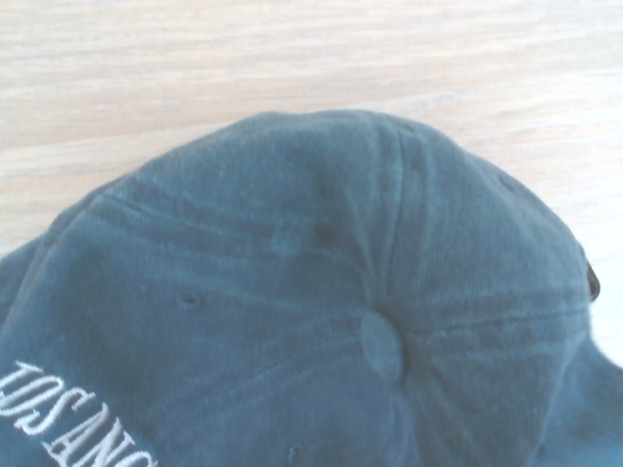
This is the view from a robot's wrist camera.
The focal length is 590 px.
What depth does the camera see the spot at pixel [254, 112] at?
0.201 m, roughly.

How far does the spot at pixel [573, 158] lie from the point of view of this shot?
Roughly 0.207 m from the viewpoint.

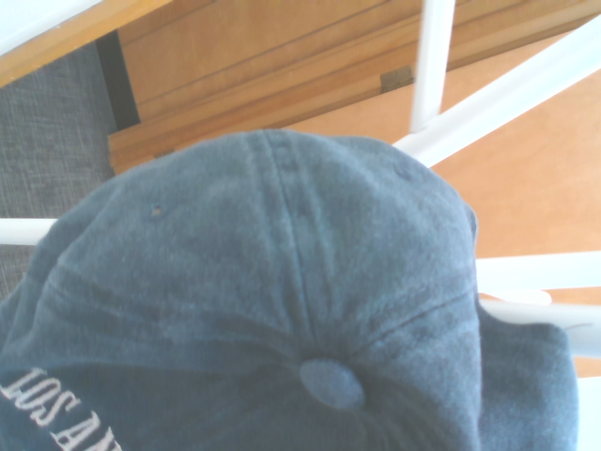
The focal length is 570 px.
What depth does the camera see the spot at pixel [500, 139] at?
1.747 m, roughly.

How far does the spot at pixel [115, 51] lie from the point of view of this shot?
Roughly 2.559 m from the viewpoint.

